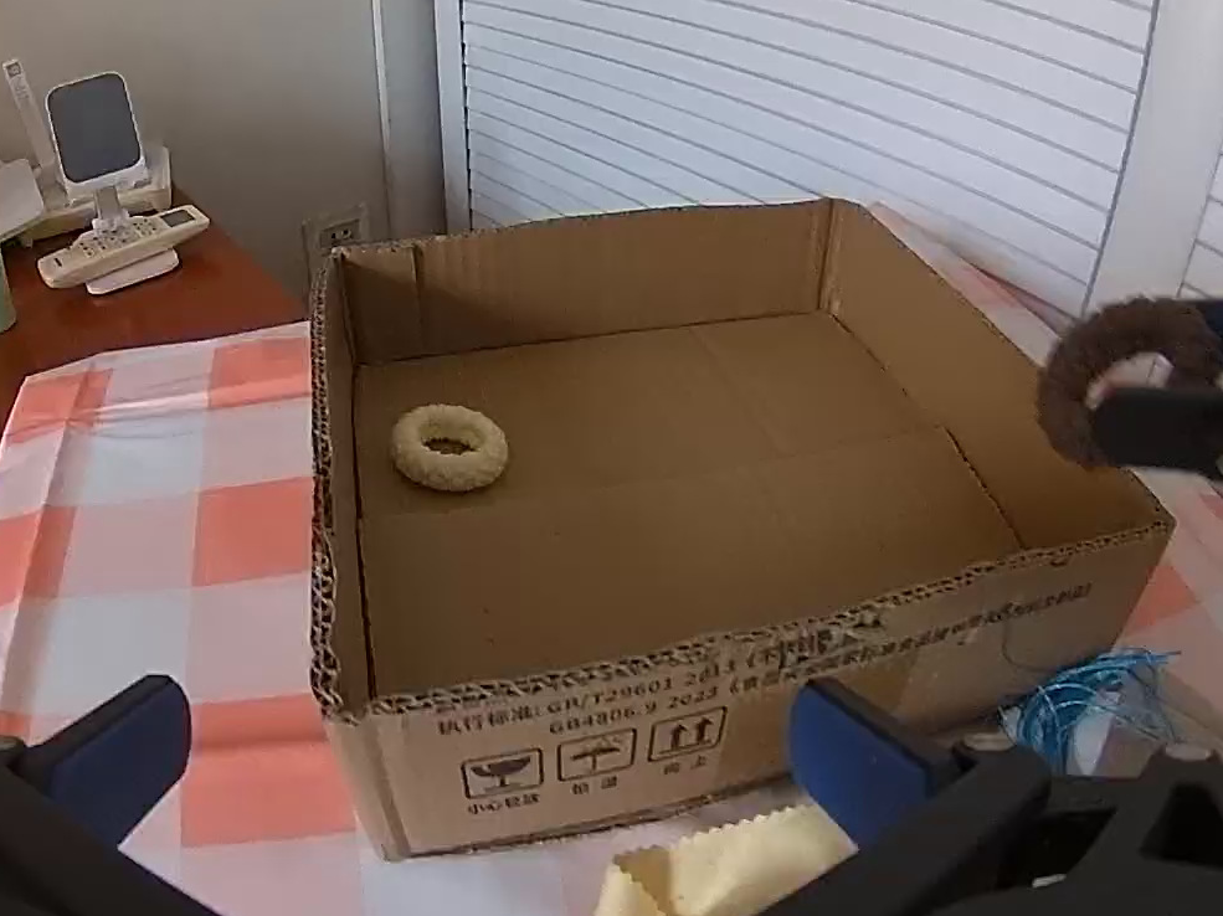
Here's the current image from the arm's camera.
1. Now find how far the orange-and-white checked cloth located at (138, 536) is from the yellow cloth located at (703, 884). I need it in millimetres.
~257 mm
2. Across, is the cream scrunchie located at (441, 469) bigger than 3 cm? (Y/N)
Y.
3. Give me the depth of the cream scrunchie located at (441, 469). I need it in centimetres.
Depth: 34.5 cm.
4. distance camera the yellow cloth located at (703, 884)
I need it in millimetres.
218 mm, roughly.
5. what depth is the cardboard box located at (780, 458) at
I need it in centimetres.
It's about 35.3 cm away.
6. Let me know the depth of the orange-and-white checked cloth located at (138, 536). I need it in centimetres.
The camera is 36.0 cm from the orange-and-white checked cloth located at (138, 536).
